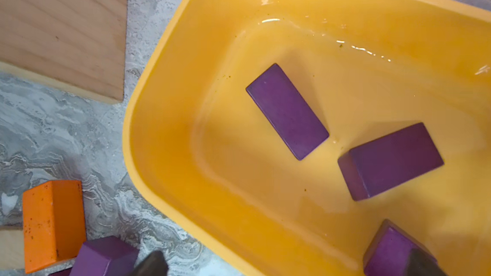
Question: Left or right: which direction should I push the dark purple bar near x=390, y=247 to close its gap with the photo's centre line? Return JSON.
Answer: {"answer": "left"}

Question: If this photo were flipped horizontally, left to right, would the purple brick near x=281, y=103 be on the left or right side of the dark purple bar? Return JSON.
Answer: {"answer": "right"}

